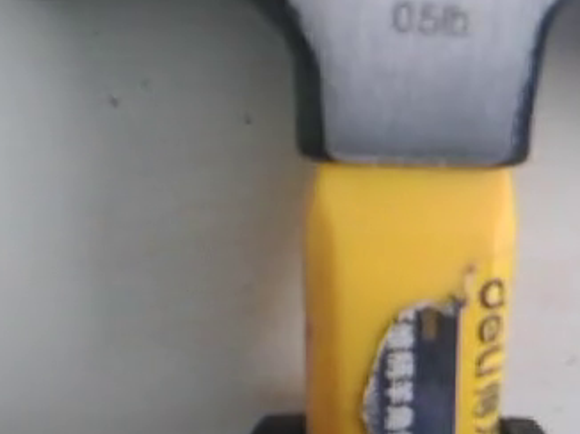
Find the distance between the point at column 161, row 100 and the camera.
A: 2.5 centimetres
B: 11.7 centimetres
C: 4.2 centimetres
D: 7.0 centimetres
B: 11.7 centimetres
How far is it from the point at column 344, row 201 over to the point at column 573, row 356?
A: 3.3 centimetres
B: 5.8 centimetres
B: 5.8 centimetres
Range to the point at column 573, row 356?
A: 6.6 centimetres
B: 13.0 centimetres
B: 13.0 centimetres
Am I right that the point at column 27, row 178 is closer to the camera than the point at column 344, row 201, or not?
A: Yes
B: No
B: No
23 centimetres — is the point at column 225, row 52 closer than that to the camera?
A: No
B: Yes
B: Yes
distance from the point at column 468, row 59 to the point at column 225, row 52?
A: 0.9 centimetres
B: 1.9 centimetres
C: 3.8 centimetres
C: 3.8 centimetres
